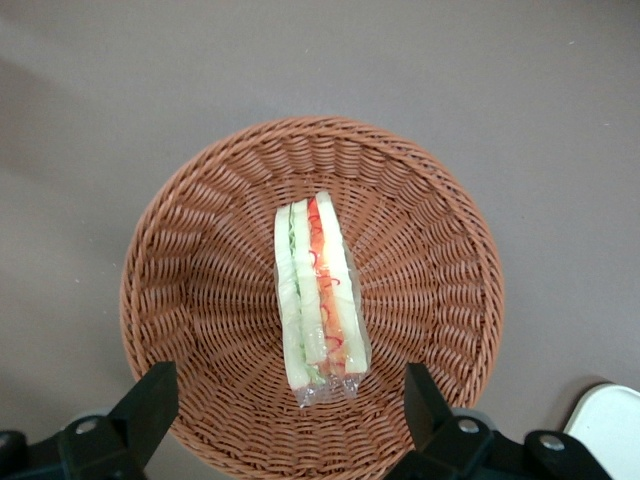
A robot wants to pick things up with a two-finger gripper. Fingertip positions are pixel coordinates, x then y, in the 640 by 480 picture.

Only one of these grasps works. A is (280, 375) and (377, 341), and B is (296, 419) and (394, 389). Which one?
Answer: A

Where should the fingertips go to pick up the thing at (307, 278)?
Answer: [[273, 348], [376, 323]]

